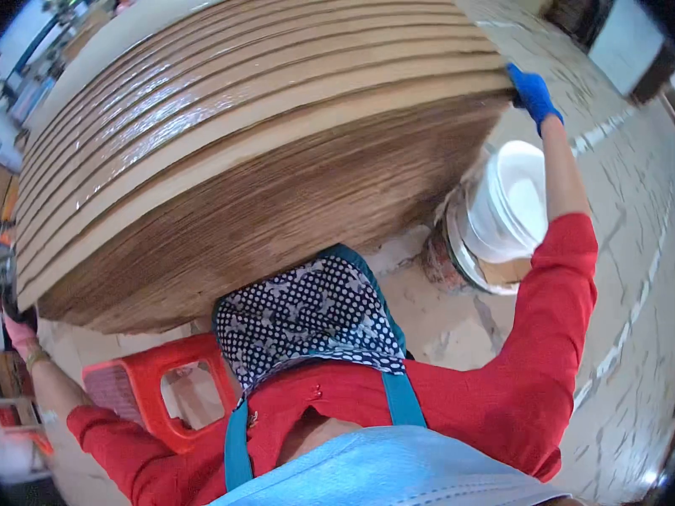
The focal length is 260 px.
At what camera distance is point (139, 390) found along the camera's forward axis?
0.390m

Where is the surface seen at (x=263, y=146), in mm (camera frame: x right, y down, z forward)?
(-87, -128, 284)

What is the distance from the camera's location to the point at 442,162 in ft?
1.678

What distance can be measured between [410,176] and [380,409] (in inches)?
17.59

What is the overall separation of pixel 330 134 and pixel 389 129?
3.69 inches

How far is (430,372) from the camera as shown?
0.848 ft

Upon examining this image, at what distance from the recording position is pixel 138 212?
249mm

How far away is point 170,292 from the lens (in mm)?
482

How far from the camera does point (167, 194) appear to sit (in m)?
0.259

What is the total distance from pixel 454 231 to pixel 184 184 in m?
0.546

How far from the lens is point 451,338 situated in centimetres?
81.6

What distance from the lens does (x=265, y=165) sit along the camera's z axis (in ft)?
0.994

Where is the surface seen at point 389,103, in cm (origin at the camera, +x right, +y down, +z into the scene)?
(7.0, -20.0, 30.1)

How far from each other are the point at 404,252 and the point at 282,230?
533 millimetres

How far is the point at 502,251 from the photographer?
0.441m

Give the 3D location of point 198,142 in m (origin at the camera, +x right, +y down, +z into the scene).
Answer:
(-0.170, -0.139, 0.267)
